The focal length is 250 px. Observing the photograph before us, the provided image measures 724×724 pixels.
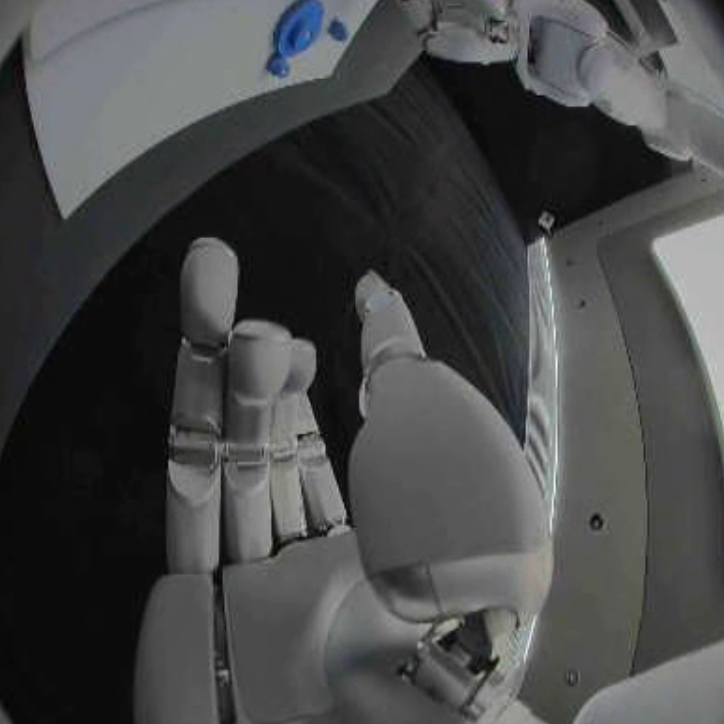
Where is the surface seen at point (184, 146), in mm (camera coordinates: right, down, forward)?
(-178, -182, 184)

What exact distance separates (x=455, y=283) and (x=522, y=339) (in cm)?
97.5

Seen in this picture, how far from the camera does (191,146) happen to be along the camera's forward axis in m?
0.194

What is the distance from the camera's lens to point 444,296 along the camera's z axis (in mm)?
1112

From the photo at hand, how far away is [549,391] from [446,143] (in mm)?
1660

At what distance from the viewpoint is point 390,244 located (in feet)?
3.050

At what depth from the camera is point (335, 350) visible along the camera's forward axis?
69.1 centimetres

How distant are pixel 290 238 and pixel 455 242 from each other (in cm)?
98.2

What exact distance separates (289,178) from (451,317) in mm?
822

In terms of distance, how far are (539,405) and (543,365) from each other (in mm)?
300

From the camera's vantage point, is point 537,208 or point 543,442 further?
point 537,208

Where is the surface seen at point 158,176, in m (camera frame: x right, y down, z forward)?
(-0.202, -0.156, 0.178)

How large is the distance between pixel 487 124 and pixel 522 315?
1.635m

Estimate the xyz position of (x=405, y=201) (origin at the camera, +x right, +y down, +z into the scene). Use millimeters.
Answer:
(197, -583, 1050)

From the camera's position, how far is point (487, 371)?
1269mm

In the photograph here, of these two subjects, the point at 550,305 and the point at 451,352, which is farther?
the point at 550,305

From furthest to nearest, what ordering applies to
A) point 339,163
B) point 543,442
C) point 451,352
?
point 543,442, point 451,352, point 339,163

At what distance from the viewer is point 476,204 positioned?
63.45 inches

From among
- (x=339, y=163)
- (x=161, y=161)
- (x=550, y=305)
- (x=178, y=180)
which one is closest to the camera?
(x=161, y=161)

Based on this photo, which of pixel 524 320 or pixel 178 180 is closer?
pixel 178 180

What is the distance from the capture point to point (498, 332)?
1450 mm

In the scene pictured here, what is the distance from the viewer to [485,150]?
7.070 feet

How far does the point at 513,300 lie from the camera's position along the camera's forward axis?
173.7 cm
